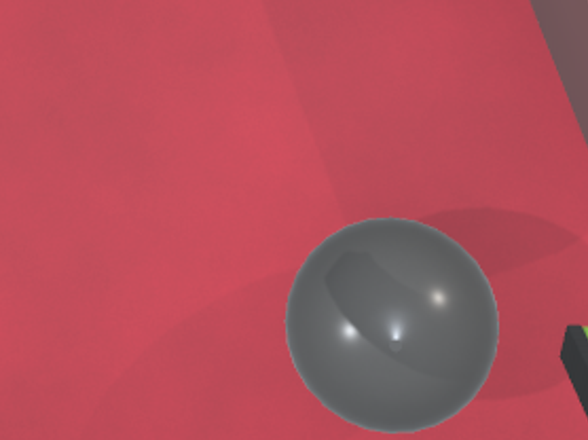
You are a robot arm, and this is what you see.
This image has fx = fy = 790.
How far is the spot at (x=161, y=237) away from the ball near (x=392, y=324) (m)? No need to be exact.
0.07

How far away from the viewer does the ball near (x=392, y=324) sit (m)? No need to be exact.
0.16

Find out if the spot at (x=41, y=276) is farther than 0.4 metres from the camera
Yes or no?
no

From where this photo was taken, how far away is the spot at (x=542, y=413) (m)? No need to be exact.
0.20

